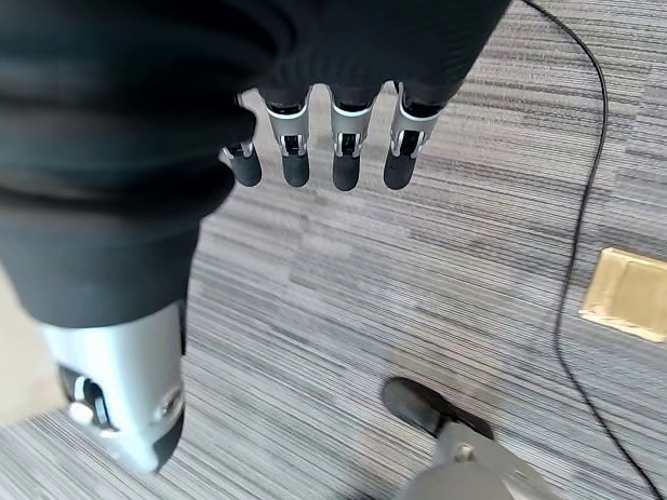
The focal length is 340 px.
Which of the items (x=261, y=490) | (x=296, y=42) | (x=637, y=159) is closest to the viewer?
(x=296, y=42)

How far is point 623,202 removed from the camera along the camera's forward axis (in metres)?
0.494

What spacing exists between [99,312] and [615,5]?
0.714 meters

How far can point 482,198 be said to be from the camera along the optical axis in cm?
54.2

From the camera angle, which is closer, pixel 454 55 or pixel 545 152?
pixel 454 55

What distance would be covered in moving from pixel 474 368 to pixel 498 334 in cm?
6.6

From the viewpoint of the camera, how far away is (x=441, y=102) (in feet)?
0.352

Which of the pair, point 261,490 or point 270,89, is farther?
point 261,490

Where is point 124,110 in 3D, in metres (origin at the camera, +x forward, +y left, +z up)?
(0.043, 0.026, 0.018)

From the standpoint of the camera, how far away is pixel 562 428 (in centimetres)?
49.7

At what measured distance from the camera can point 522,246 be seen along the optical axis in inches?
20.63

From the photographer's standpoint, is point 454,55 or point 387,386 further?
point 387,386

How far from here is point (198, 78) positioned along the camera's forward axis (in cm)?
4.9

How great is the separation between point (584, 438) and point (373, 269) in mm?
387

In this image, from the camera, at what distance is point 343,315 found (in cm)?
60.2

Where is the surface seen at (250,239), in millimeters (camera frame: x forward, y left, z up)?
(666, 165, 21)

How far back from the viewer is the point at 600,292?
502mm

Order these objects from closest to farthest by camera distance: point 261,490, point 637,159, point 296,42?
point 296,42, point 637,159, point 261,490

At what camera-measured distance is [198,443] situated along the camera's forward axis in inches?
26.91

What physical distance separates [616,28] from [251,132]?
2.164ft

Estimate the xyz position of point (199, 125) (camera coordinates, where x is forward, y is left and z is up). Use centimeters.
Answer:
(5.2, 2.1, 1.9)

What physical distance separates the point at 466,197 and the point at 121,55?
563 mm

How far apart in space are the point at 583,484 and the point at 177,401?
0.640 m
